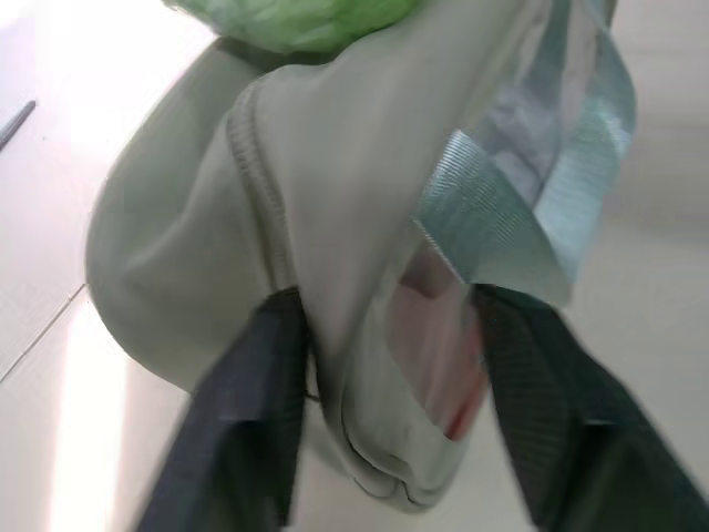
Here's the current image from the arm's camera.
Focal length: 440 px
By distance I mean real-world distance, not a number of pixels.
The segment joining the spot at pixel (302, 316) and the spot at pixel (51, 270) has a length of 292 mm.
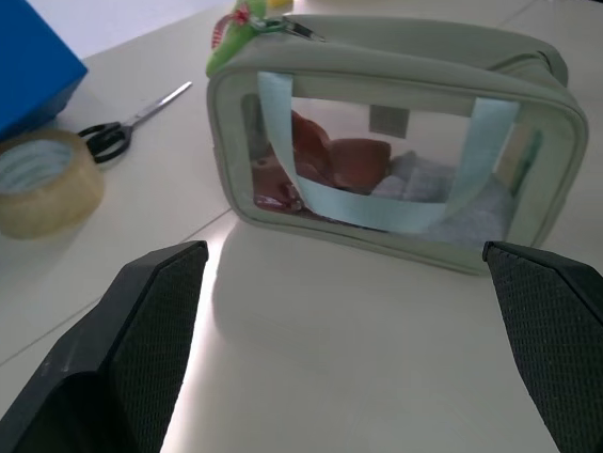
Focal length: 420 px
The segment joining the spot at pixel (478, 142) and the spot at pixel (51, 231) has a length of 363 mm.
